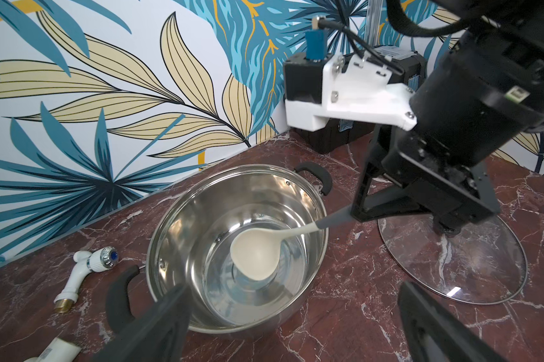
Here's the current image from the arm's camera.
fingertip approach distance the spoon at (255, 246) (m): 0.181
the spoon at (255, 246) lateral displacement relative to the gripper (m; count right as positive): -0.060
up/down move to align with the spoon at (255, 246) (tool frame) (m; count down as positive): 0.160
